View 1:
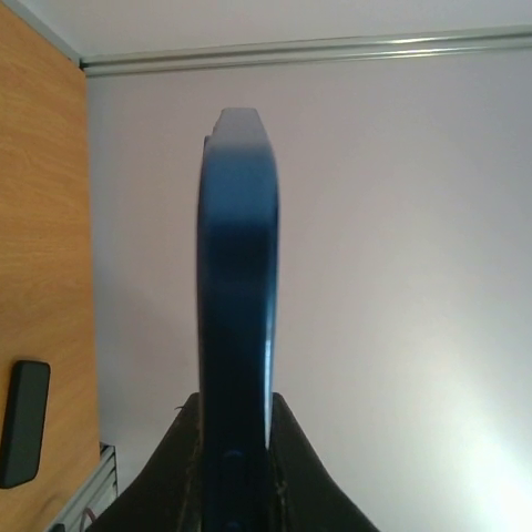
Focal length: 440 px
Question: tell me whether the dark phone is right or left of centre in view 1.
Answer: left

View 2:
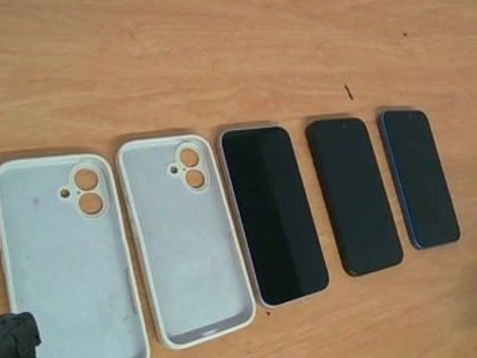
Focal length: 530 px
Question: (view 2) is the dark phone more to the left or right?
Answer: right

